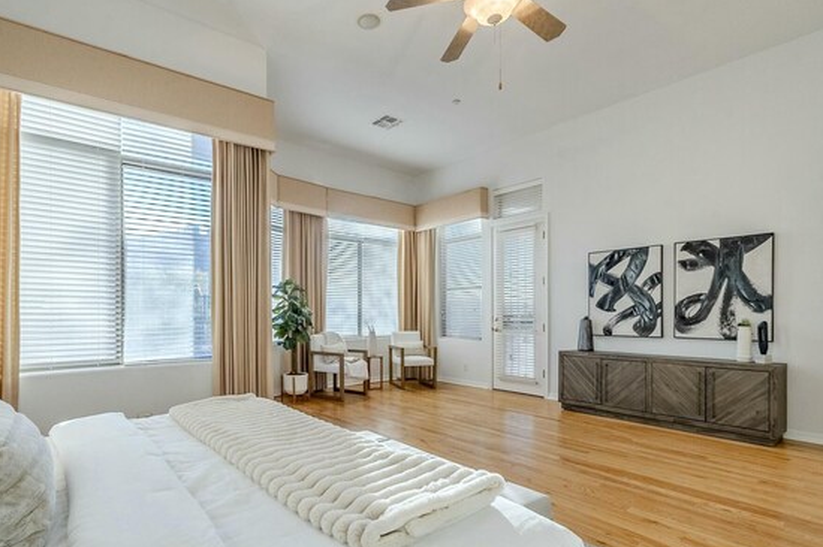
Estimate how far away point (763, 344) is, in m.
3.756
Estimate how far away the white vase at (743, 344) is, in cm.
375.2
